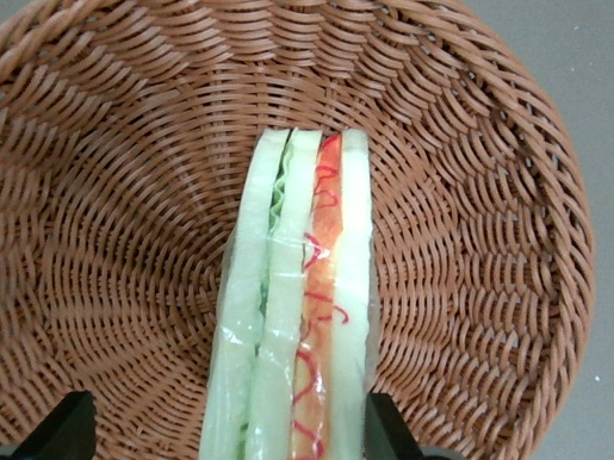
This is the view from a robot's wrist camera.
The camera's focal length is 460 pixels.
Q: what's the forward distance to the reddish-brown wicker basket at pixel (63, 198) from the fingertips along the gripper's pointing direction
(Unit: centimeters)
A: 7.4 cm
Q: What's the left-right and up-down distance between where the gripper is pointing and the sandwich at pixel (296, 329)? (Unit: centimeters)
A: right: 2.1 cm, up: 2.8 cm
Q: If the jaws kept going straight ahead, would they pass within 5 cm of the reddish-brown wicker basket at pixel (63, 198)? Reply YES or NO.
A: NO
